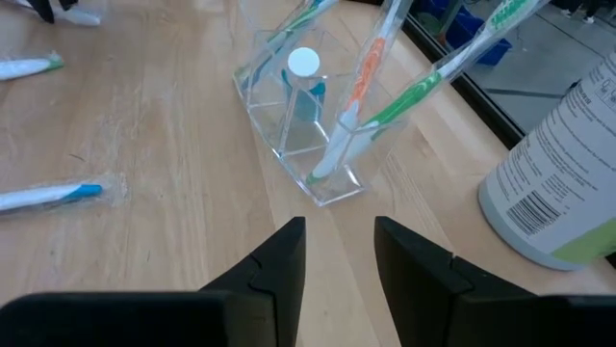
**How far are the pincers' tips from the white cap seen at (304,62)? A rough figure will do. Reply in plain English.**
Around 155 millimeters to the white cap seen at (304,62).

